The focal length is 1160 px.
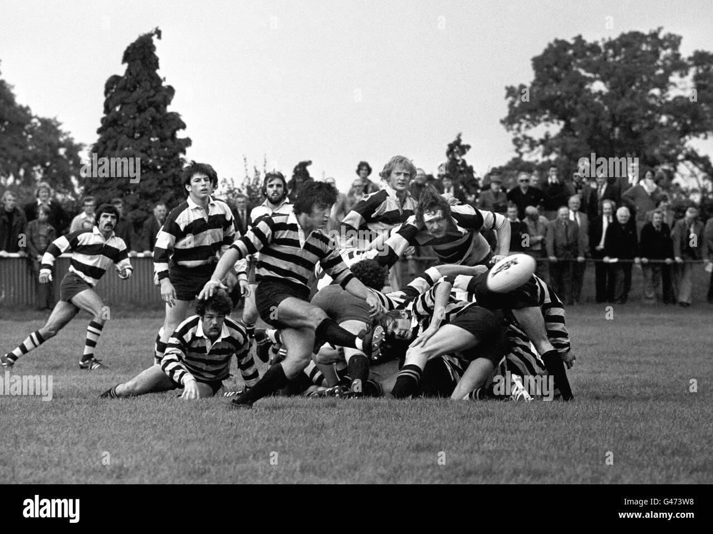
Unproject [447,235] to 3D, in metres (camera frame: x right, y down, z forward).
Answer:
(0.84, -0.29, 10.70)

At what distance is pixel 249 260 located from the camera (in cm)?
1431

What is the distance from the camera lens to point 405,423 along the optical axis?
781 cm

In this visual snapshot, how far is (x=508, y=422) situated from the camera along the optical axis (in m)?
7.92

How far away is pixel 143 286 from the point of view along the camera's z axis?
22226mm

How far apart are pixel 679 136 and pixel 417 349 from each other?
40485 millimetres

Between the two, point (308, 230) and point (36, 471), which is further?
point (308, 230)

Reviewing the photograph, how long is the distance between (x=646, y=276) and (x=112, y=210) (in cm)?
1345

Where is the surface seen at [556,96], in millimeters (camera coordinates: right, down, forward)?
(8462, -7198, 48986)

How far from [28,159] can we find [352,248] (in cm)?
4931

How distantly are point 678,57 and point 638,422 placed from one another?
43.5 m

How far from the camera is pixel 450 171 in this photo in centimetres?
2670

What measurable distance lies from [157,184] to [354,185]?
11.5 m

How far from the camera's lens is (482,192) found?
21824 mm

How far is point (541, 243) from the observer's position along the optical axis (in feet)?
74.1

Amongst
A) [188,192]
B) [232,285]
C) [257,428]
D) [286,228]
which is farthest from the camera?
[232,285]

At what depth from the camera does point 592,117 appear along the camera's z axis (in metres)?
47.7

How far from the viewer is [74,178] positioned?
205 feet

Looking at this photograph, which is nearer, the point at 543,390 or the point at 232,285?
the point at 543,390

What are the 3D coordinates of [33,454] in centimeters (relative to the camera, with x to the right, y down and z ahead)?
(-192, 112, 688)

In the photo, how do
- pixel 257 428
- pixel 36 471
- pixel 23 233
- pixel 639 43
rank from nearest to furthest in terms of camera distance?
pixel 36 471
pixel 257 428
pixel 23 233
pixel 639 43

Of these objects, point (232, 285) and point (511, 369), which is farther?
point (232, 285)

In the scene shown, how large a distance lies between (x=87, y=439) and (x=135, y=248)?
1600cm
